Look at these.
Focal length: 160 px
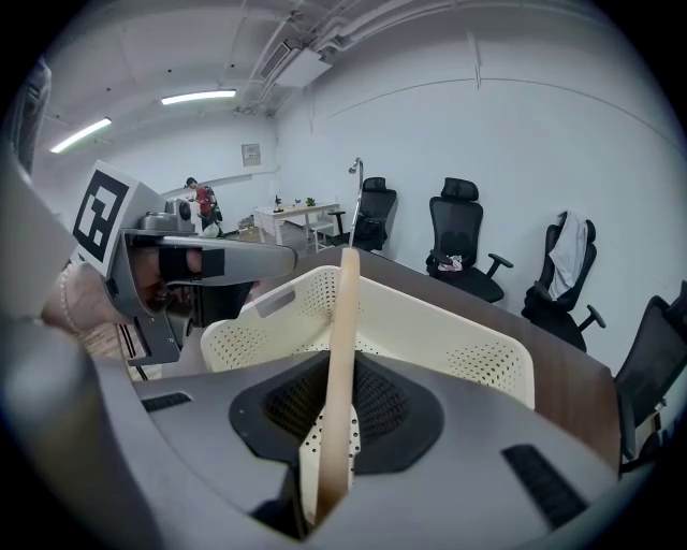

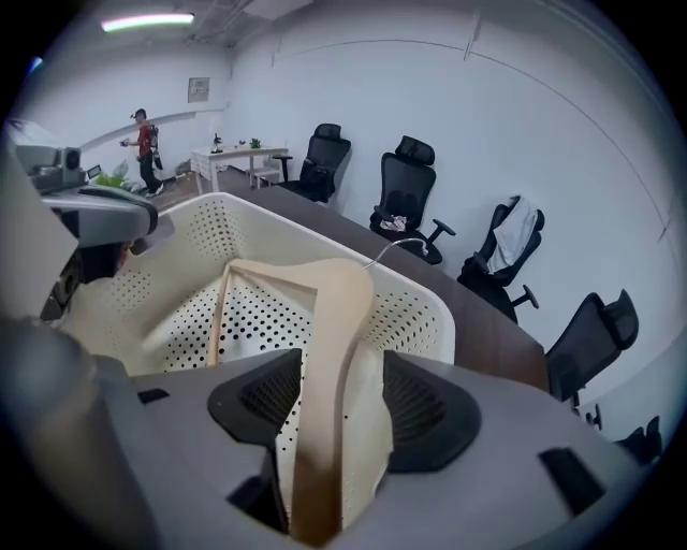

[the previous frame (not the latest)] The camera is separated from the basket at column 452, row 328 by 19.7 cm.
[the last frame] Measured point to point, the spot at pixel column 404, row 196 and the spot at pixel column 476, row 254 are 73.3 cm apart.
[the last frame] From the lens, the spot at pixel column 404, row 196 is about 125.4 cm away.
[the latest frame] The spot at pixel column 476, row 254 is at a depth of 97.9 cm.
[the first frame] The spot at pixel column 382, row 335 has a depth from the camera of 29.6 cm.
